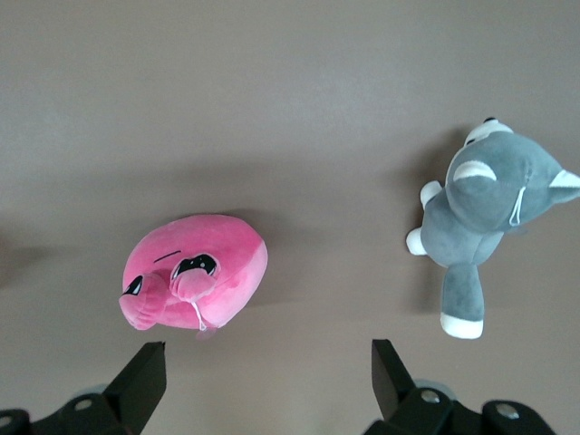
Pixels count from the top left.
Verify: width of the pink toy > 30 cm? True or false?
false
